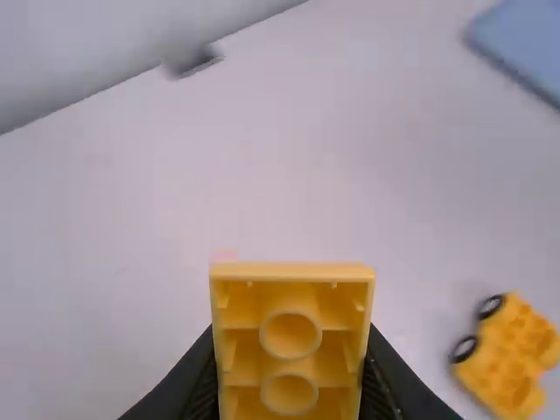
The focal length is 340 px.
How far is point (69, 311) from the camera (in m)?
0.254
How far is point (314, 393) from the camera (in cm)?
7.6
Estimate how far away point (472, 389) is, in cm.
26.3
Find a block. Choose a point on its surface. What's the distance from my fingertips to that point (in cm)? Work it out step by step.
Where the fingertips would meet: at (289, 337), depth ≈ 9.5 cm
Block: at (290, 323), depth ≈ 7.6 cm
Forward = object depth - fingertip depth = 7.6 - 9.5 = -1.9 cm
Right of the fingertips ≈ 0.0 cm
Down from the fingertips ≈ -1.0 cm
Total distance = √(forward² + right² + down²) = √((-1.9)² + 0.0² + (-1.0)²) = 2.1 cm
